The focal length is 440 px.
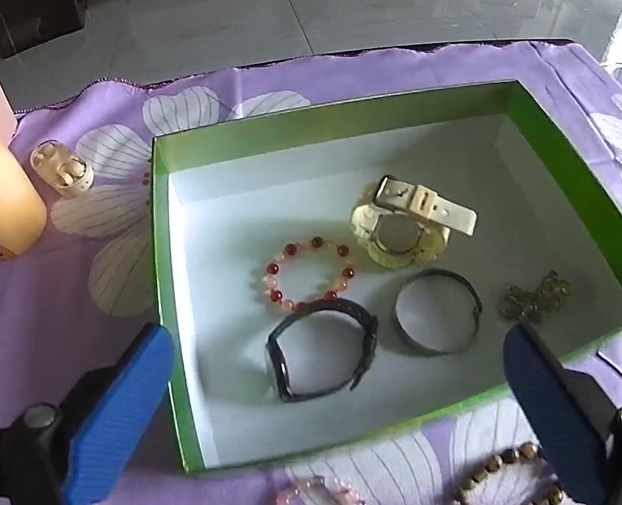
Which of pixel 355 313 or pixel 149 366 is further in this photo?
pixel 355 313

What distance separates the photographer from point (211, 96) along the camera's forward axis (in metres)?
0.40

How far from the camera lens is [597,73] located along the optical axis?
42.6cm

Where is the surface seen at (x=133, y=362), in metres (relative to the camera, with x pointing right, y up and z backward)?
(-0.043, -0.027, -0.099)

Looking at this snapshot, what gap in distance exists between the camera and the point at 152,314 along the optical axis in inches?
11.10

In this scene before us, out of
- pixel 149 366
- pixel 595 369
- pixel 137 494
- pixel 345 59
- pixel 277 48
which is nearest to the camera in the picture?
pixel 149 366

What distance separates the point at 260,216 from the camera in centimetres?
32.0

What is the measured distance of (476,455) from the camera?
23.0cm

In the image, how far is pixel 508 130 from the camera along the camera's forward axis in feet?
1.07

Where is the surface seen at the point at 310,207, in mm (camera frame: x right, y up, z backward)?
(0, 33, -324)

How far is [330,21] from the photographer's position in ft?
4.14

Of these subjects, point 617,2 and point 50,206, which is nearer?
point 50,206

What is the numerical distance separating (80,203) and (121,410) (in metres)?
0.30

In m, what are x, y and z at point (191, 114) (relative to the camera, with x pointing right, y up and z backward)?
(-0.113, 0.126, -0.387)

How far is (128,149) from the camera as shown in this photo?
0.36 m

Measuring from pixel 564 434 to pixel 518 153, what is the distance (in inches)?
11.80

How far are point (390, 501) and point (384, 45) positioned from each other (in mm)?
1246

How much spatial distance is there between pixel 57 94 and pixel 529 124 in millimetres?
1309

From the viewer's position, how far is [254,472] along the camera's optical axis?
230 millimetres

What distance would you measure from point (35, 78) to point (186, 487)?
1444mm

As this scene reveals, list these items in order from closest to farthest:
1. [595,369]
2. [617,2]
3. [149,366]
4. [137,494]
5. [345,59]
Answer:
[149,366], [137,494], [595,369], [345,59], [617,2]

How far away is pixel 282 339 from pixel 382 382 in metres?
0.07
